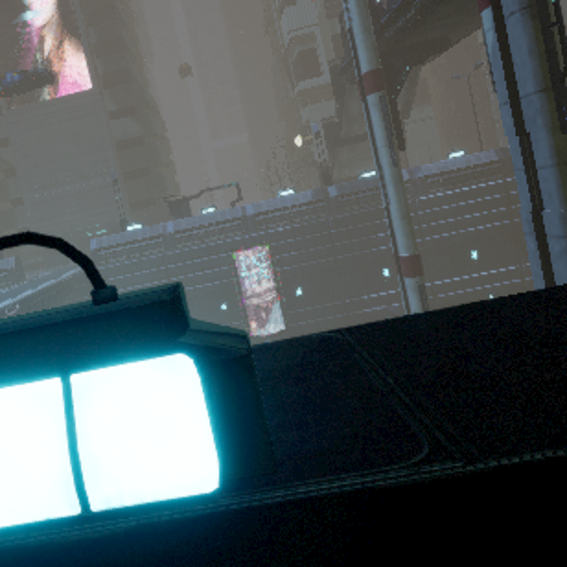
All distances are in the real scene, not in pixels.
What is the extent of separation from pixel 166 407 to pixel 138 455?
10cm

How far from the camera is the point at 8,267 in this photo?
41472 mm

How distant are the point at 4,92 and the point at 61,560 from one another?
137 ft

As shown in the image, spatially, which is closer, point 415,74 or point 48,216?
point 415,74

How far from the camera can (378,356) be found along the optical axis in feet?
6.36

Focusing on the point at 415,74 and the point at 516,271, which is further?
the point at 516,271

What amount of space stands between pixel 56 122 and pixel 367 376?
55.0 m

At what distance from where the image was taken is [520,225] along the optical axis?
4432 cm

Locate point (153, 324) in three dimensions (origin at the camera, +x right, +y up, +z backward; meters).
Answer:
(-0.25, -0.08, -1.10)

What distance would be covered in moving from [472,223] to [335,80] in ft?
45.6

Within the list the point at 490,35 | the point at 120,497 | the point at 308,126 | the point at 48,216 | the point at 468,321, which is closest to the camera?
the point at 120,497

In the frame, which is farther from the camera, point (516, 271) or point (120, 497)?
point (516, 271)

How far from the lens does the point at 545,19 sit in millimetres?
14945

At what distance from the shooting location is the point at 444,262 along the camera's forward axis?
146 ft

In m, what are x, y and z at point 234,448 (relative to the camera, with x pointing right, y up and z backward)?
(-0.10, -0.31, -1.15)

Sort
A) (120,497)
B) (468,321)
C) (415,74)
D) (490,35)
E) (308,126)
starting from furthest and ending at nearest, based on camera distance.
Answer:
(308,126)
(415,74)
(490,35)
(468,321)
(120,497)

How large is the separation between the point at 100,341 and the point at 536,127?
16.6 meters

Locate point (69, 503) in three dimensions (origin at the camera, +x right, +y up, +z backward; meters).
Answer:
(-0.40, -0.41, -1.07)

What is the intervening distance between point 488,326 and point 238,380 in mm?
1166

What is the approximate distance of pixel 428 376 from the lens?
5.56 feet

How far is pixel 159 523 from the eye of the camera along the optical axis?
1151 mm

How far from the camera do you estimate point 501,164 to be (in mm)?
44054

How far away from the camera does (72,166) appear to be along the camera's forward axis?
50991 mm
